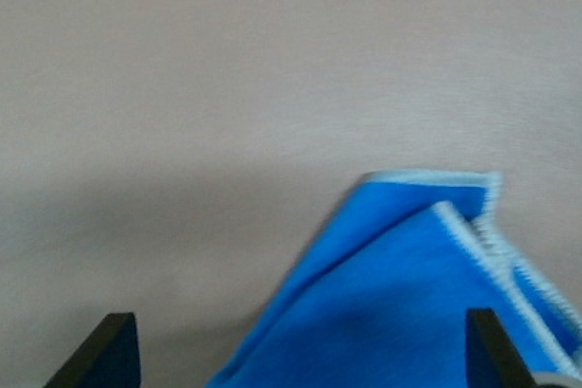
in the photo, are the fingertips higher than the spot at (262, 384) Yes.
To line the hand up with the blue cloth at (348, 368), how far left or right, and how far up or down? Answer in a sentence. The offset is 14 millimetres right and 34 millimetres down.
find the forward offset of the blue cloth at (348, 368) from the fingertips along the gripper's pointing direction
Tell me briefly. Estimated 30 millimetres.
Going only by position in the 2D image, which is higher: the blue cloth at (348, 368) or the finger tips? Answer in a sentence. In the 2D image, the finger tips appear higher than the blue cloth at (348, 368).
